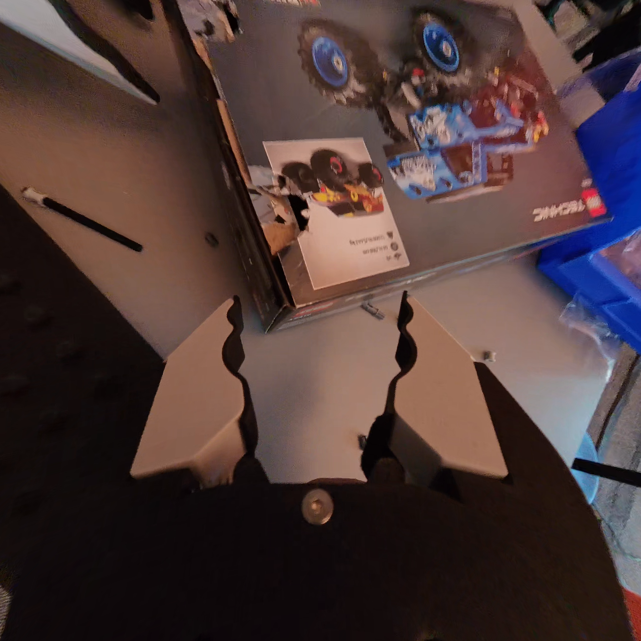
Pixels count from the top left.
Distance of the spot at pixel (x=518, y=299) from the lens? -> 0.264 m.
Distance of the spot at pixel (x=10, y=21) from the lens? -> 0.119 m.
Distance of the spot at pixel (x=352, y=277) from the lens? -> 0.128 m.
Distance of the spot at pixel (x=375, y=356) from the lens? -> 0.203 m.
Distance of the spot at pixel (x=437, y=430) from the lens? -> 0.067 m.
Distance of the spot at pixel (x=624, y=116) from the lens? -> 0.283 m.
